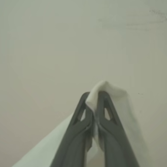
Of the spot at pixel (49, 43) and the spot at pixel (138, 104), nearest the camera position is the spot at pixel (138, 104).
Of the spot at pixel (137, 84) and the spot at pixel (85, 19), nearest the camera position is the spot at pixel (137, 84).
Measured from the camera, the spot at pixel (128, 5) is 290mm away.
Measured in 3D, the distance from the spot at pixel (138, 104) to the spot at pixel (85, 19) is 164mm.
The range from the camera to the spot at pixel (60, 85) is 295mm.
